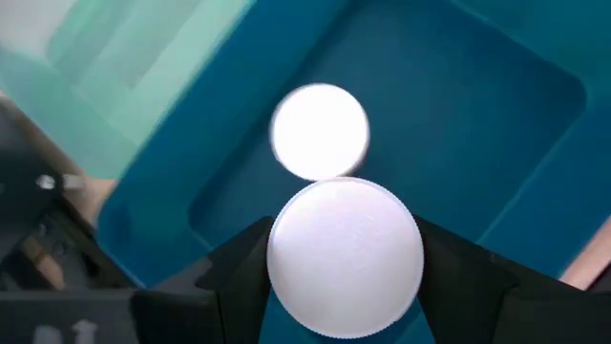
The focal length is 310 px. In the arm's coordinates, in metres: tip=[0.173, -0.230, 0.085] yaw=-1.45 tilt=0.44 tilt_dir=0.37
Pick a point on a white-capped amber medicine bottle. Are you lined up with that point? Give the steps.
White-capped amber medicine bottle: pixel (346, 257)
Where the gripper would land: (336, 229)
Error right in the image ~ 0.003 m
Error up in the image ~ -0.007 m
Image right, in the arm's axes = (cos(yaw), sin(yaw)) = (cos(-1.45), sin(-1.45)) = (0.121, -0.993)
Image up, in the arm's axes = (-sin(yaw), cos(yaw)) = (0.993, 0.121)
Move = error right * image right + error up * image up = 0.003 * (0.121, -0.993) + (-0.007) * (0.993, 0.121) = (-0.007, -0.004) m
New position = tip + move = (0.173, -0.230) + (-0.007, -0.004) = (0.166, -0.234) m
Length of the move = sqrt((-0.007)**2 + (-0.004)**2) = 0.008 m
Lined up (within 0.02 m)? 0.008 < 0.02, so yes
